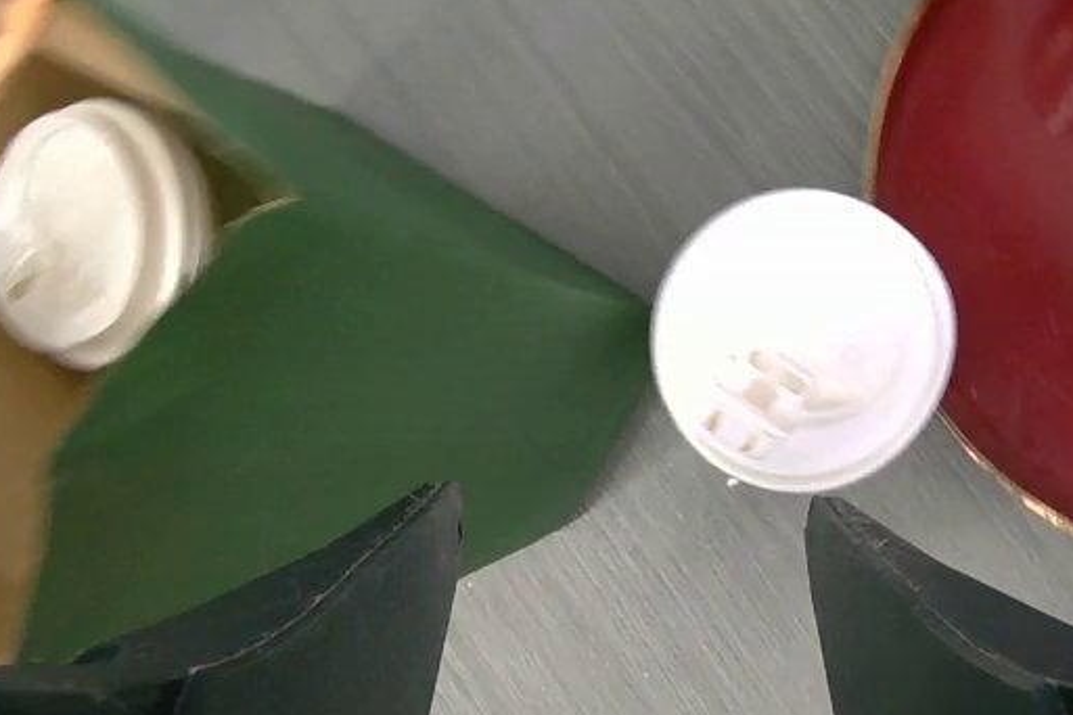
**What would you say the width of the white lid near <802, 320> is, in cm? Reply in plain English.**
To grasp the white lid near <802, 320>, the gripper must open about 8.7cm.

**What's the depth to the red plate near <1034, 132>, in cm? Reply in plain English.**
From the viewpoint of this photo, the red plate near <1034, 132> is 32.8cm away.

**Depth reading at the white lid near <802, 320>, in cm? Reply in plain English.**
Measured from the camera, the white lid near <802, 320> is 23.8cm away.

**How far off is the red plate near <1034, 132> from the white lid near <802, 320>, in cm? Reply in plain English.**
As the crow flies, the white lid near <802, 320> to the red plate near <1034, 132> is 16.7cm.

